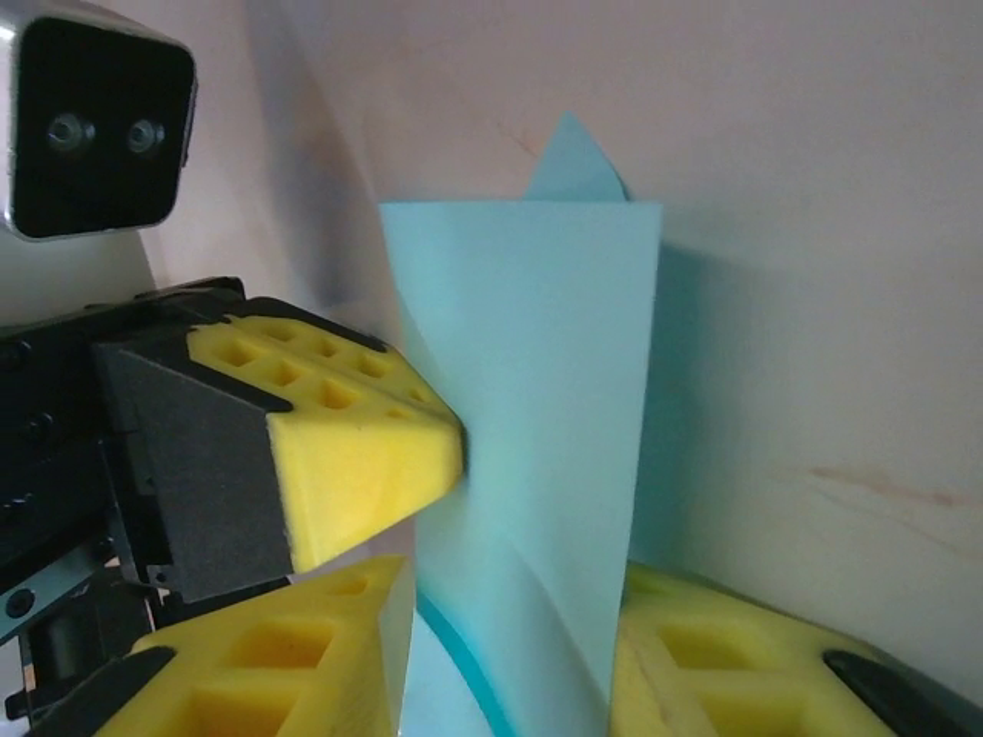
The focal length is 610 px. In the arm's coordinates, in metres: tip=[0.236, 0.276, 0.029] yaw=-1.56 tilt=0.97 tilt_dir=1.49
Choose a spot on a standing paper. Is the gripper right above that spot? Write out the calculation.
Standing paper: pixel (538, 399)
Going straight down, the gripper lands at: (550, 559)
Offset right in the picture: about -0.009 m
Offset up in the picture: about 0.025 m
Picture right, in the arm's axes = (cos(yaw), sin(yaw)) = (cos(-1.56), sin(-1.56)) = (0.011, -1.000)
Picture up, in the arm's axes = (-sin(yaw), cos(yaw)) = (1.000, 0.011)
Move = offset right * picture right + offset up * picture up = -0.009 * (0.011, -1.000) + 0.025 * (1.000, 0.011) = (0.025, 0.009) m
New position = tip + move = (0.236, 0.276) + (0.025, 0.009) = (0.261, 0.285) m
Distance to move = sqrt(0.025^2 + 0.009^2) = 0.027 m
Lined up (within 0.02 m)? 0.027 >= 0.02, so no
